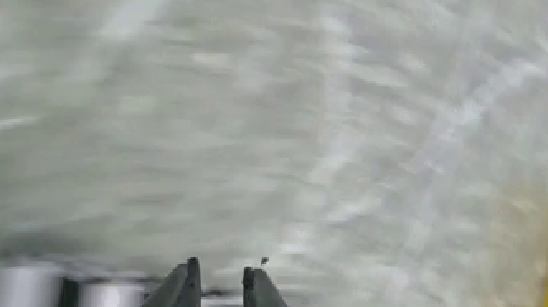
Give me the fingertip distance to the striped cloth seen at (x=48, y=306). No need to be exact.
14 centimetres

